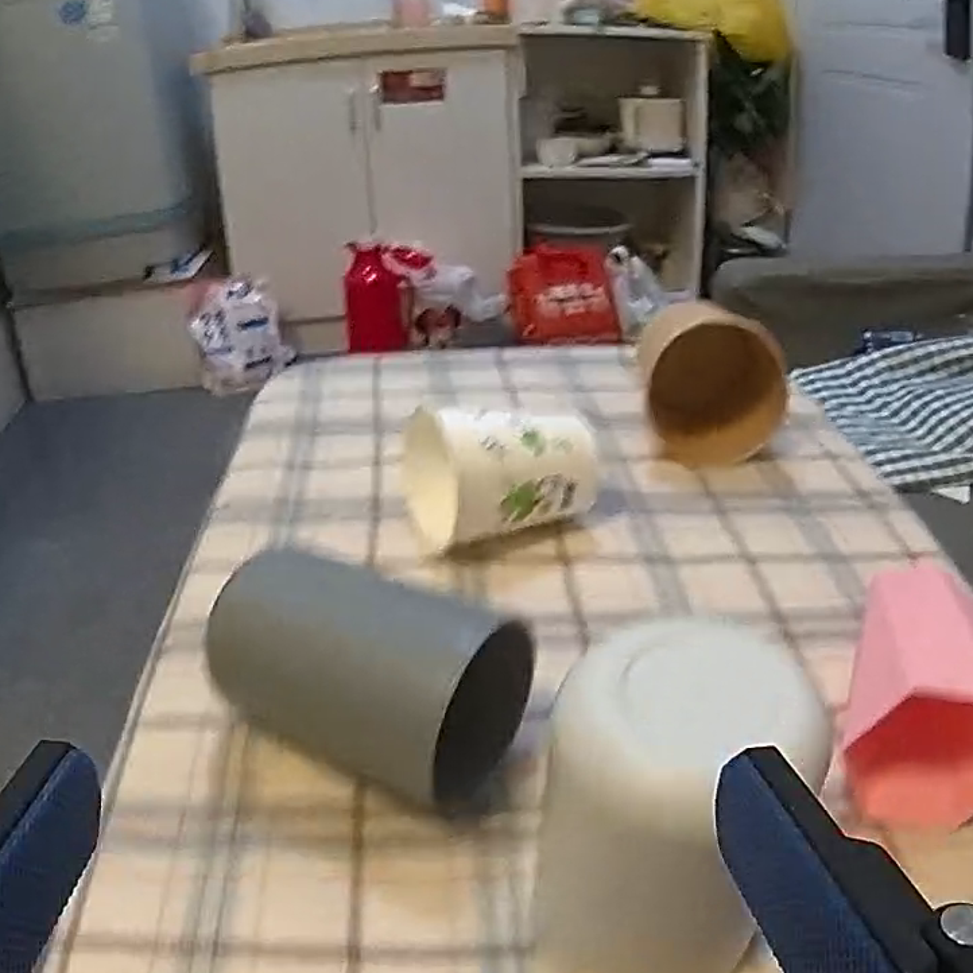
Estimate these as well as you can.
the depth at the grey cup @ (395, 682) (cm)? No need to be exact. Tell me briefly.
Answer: Along the camera's viewing axis, the grey cup @ (395, 682) is 25 cm out.
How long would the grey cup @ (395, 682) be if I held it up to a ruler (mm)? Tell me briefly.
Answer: The true length of the grey cup @ (395, 682), not its pixel size, is 118 mm.
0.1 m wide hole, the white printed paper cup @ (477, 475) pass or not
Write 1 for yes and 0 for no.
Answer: 1
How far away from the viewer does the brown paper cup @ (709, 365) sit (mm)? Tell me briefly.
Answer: The depth of the brown paper cup @ (709, 365) is 498 mm.
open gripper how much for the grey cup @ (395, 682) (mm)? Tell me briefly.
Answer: The span of the grey cup @ (395, 682) from edge to edge is 64 mm.
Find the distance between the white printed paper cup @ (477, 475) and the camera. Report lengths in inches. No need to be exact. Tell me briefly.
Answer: Looking through the camera, the white printed paper cup @ (477, 475) is about 15 in away.
